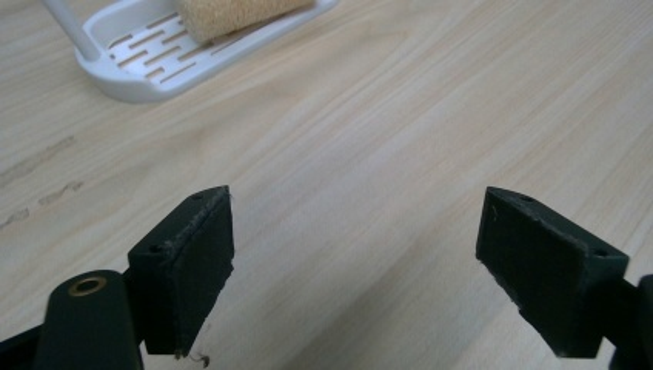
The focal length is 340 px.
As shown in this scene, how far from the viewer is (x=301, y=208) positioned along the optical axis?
0.15 metres

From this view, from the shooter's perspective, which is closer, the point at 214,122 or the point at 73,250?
the point at 73,250

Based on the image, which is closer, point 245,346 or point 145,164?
point 245,346

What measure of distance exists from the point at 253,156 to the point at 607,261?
134 mm

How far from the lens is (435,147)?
164mm

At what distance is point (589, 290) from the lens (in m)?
0.06

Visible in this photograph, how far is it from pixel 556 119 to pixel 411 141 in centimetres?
8.0

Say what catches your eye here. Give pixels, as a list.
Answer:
- tray (145, 73)
- sponge (231, 16)

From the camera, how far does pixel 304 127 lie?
6.62 inches

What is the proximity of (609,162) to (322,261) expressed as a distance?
5.84 inches

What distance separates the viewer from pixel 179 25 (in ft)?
0.65

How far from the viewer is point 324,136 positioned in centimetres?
16.6

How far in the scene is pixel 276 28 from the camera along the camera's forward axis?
0.640 ft

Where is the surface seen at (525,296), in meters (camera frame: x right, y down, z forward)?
(0.047, 0.026, 0.078)

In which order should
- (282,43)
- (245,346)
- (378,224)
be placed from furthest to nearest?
(282,43) > (378,224) > (245,346)

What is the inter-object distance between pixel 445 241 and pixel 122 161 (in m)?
0.15

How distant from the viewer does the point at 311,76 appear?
0.18 meters

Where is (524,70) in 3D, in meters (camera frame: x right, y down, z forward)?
(0.113, -0.066, 0.190)
